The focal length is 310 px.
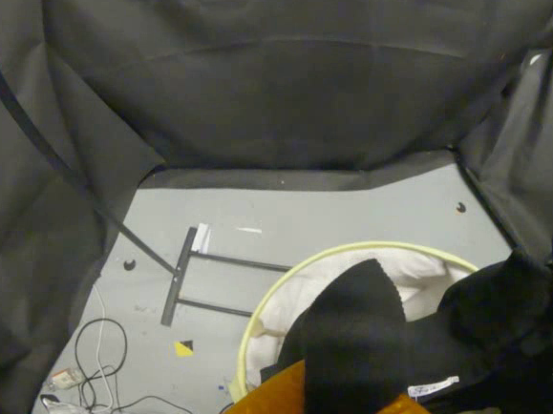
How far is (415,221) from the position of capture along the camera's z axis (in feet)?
3.011

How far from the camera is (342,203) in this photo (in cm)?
99.9

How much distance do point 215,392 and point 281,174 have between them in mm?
850

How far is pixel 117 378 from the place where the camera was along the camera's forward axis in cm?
72.2

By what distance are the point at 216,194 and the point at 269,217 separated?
0.230 meters

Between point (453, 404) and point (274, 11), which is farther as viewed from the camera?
point (274, 11)

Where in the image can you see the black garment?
[476, 332]

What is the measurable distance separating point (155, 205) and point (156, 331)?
520 mm

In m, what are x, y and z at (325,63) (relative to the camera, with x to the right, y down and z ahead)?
(0.107, -0.404, 0.670)

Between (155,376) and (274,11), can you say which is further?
(155,376)

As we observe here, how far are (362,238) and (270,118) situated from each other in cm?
49.9

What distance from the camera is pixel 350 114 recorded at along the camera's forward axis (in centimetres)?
82.8

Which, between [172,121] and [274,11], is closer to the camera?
[274,11]

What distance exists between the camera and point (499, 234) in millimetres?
828

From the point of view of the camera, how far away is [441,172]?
1.012 meters

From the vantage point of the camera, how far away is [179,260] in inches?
37.44

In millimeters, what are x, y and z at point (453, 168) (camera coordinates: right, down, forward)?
(668, -174, 1015)

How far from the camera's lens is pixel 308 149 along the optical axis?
38.65 inches
